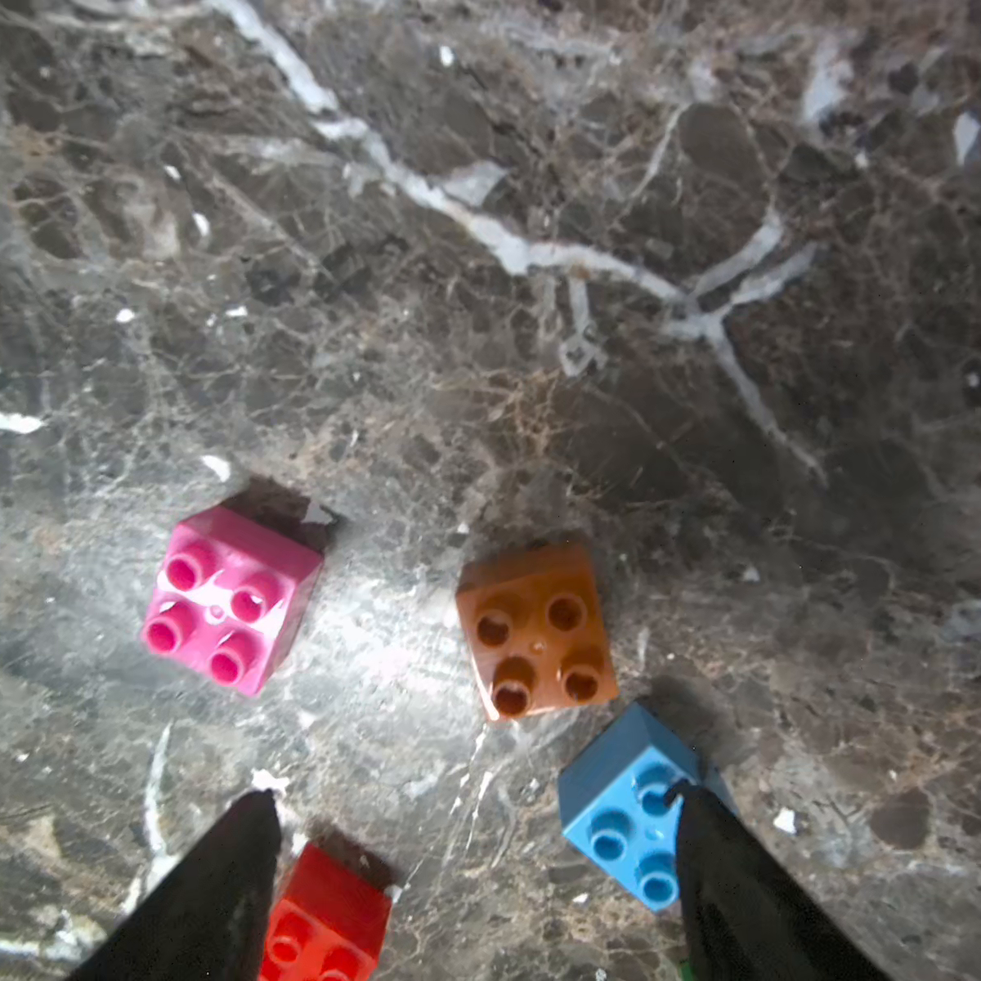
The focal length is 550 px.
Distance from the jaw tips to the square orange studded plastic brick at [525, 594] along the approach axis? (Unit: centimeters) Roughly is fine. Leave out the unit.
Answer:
4
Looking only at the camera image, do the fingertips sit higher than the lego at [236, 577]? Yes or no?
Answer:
No
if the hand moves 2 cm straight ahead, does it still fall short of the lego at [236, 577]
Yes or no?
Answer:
Yes
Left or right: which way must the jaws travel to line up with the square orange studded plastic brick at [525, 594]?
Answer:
right
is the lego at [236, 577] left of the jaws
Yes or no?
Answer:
Yes
